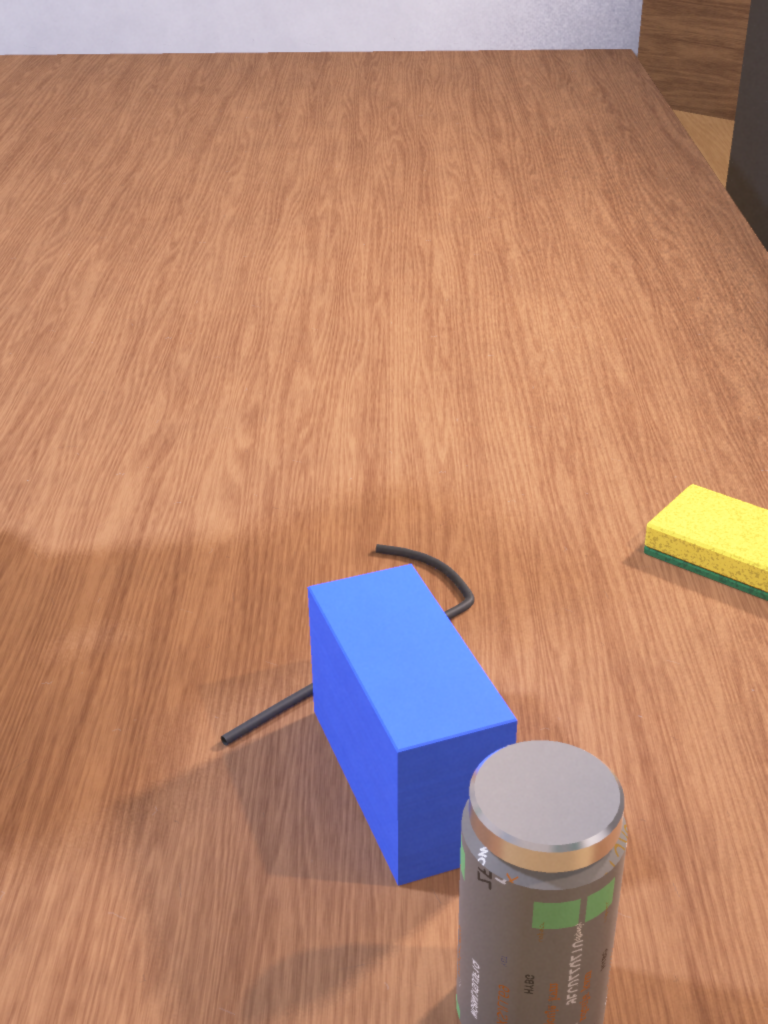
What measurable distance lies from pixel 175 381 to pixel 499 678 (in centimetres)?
48.6

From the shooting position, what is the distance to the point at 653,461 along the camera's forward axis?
1011mm

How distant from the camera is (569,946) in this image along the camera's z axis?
51.6 cm

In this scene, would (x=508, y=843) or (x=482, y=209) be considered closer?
(x=508, y=843)

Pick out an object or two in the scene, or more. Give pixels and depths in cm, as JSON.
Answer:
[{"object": "block", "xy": [403, 712], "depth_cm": 62.5}]

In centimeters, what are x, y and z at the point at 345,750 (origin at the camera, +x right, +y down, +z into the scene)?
(-2.1, 13.2, 70.5)

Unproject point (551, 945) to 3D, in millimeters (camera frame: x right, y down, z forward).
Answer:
(67, 175, 514)

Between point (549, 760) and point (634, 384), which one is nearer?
point (549, 760)

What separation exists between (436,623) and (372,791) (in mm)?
94

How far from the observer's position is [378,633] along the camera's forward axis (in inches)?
26.68

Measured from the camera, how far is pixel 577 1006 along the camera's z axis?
54.0cm

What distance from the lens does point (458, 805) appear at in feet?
2.088

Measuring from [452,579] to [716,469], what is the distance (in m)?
0.261

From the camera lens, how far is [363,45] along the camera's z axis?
7.177 feet

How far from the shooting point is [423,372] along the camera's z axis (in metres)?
1.149

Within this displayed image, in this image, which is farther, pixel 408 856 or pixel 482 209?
pixel 482 209

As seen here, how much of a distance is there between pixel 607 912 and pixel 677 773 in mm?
213

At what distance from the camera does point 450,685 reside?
0.641 metres
